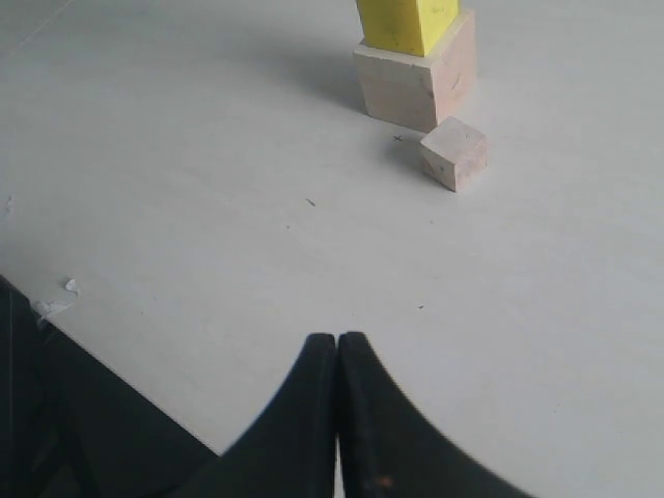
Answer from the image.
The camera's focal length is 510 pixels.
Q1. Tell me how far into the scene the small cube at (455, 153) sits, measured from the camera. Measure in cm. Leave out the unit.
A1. 41.8

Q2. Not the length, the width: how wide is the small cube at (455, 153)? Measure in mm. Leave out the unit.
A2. 54

